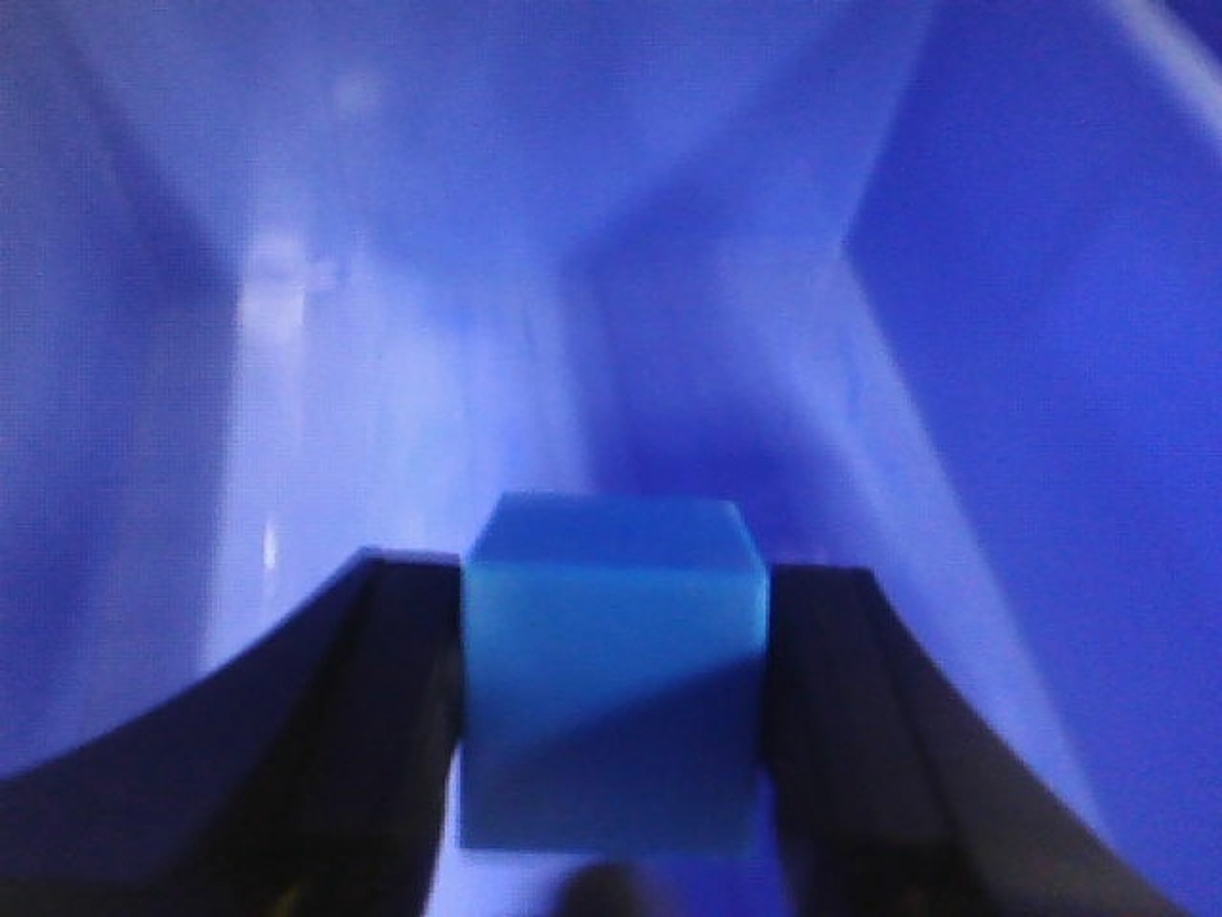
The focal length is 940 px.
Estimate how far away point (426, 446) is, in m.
0.36
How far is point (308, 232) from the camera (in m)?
0.39
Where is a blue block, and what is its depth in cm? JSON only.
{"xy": [617, 610], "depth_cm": 9.9}
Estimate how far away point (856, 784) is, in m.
0.07
